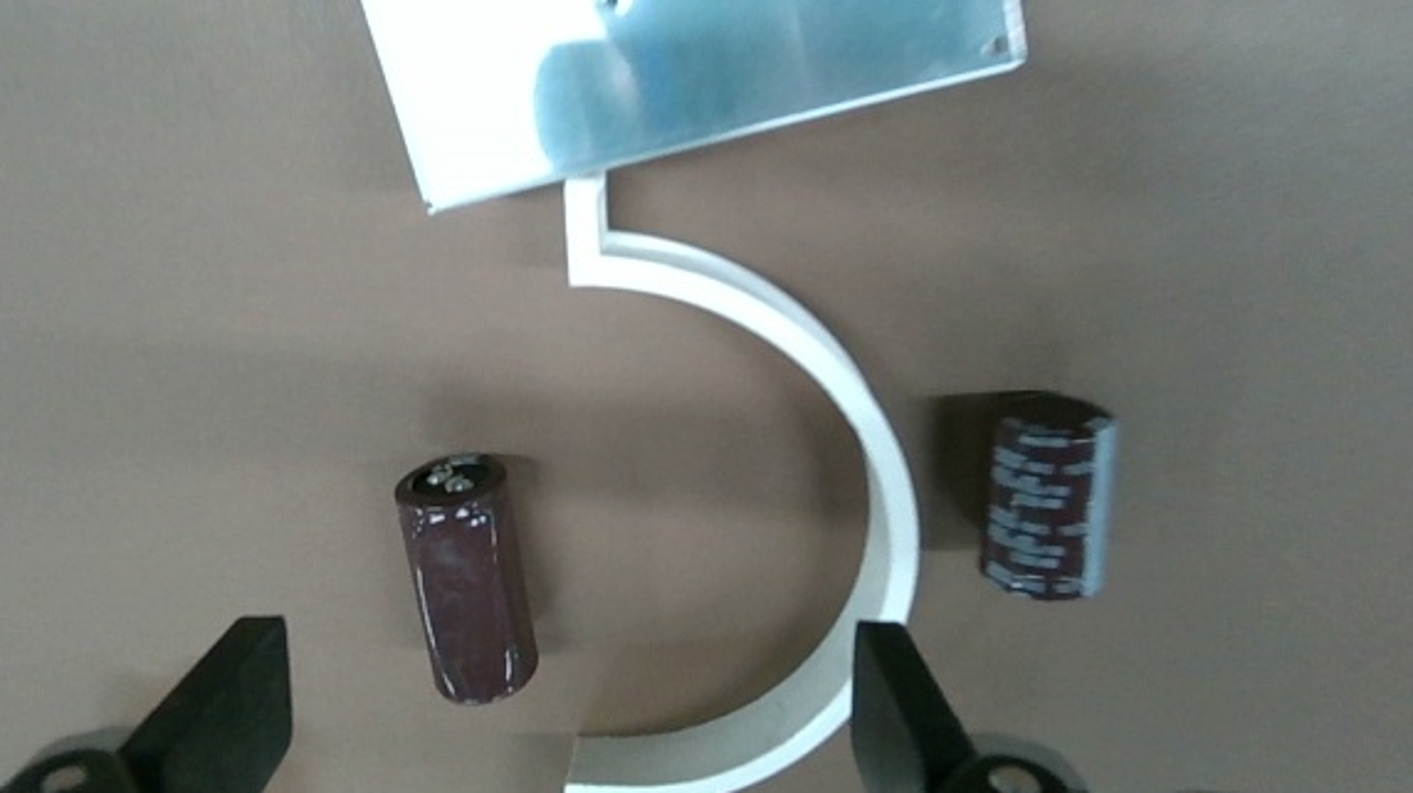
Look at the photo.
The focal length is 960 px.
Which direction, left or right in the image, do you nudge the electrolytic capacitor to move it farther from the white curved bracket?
Left
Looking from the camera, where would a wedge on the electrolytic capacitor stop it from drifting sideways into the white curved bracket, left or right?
Right
